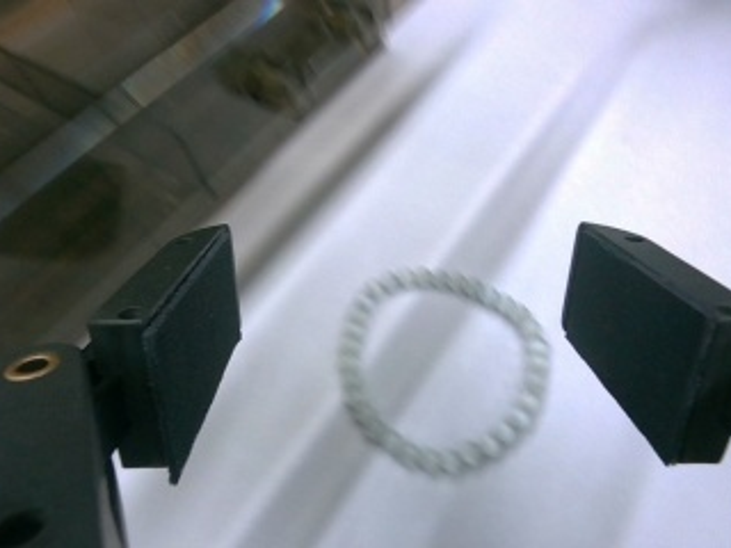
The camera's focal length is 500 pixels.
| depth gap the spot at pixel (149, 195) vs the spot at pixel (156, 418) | 3.9 in |
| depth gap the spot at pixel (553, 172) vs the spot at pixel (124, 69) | 1.5 in |
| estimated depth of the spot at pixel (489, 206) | 7.2 in |
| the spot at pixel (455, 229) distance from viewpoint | 7.1 in |
